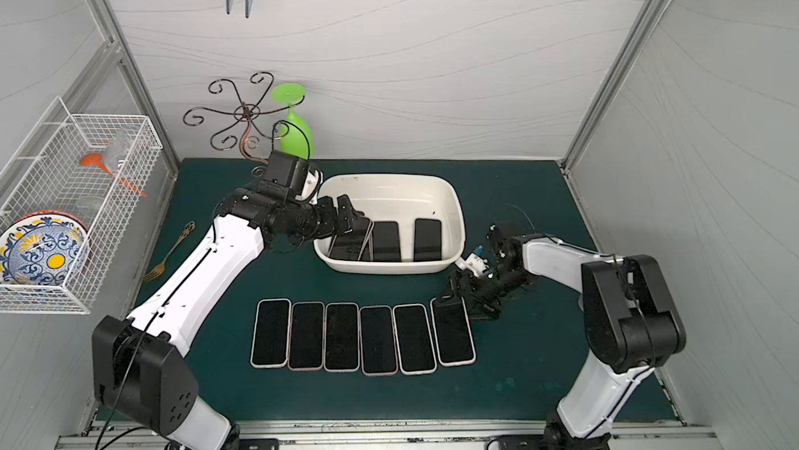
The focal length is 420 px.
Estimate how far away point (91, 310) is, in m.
0.60
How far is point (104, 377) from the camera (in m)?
0.44
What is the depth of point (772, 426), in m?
0.67
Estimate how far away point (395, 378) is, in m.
0.85
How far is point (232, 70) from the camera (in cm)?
102.9
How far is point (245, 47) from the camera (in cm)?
98.7
